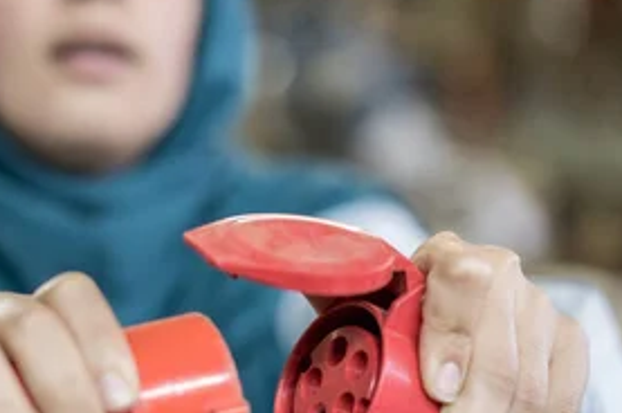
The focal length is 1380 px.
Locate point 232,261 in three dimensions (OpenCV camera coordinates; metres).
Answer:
(-0.02, 0.01, 0.30)

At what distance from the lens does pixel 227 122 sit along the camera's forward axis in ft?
2.68

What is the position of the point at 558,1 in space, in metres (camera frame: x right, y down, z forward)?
(0.31, -0.26, 1.77)

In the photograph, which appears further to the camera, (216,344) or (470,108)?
(470,108)

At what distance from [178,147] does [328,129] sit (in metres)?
1.14

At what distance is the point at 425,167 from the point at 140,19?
1064 mm

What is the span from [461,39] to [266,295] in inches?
52.6

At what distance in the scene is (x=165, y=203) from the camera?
2.43 ft

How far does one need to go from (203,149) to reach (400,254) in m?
0.45

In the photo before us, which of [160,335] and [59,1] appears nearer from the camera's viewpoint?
[160,335]

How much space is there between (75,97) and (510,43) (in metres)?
1.28

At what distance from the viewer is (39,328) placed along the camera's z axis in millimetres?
308

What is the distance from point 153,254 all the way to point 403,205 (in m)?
0.14

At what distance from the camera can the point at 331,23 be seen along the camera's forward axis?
2.15 meters

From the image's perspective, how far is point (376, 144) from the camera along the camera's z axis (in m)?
1.80

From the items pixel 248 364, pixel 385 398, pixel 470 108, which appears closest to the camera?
pixel 385 398

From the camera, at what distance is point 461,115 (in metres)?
1.91

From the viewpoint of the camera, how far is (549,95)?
6.02ft

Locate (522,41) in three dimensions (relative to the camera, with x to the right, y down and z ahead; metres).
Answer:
(0.28, -0.22, 1.87)

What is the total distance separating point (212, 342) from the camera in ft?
1.06

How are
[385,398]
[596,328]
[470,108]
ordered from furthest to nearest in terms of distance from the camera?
[470,108]
[596,328]
[385,398]

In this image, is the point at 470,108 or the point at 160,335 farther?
the point at 470,108

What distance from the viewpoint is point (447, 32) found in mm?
2014
